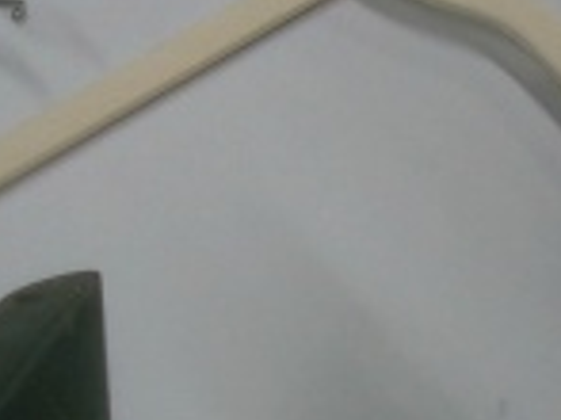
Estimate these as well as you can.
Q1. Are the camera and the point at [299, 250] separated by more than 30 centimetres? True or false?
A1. false

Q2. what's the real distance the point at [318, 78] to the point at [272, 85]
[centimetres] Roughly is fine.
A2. 1 centimetre

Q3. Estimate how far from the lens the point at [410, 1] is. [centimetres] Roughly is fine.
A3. 20 centimetres

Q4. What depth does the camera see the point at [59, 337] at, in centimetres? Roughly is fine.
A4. 8 centimetres

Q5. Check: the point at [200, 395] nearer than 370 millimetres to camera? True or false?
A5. true

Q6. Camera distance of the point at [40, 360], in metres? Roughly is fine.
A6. 0.08 metres

